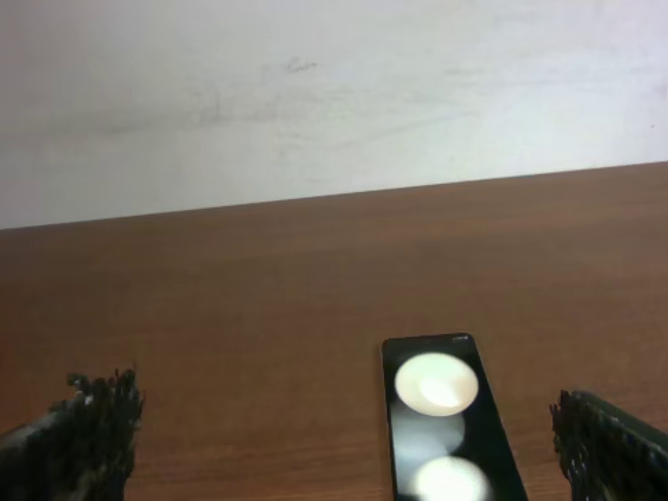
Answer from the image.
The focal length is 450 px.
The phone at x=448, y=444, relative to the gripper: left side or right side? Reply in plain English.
The lateral correction needed for the phone at x=448, y=444 is to the right.
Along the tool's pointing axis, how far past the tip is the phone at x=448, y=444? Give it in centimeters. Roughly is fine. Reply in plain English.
Moving straight along its axis, the tool tip reaches the level of the phone at x=448, y=444 after 12 centimeters.
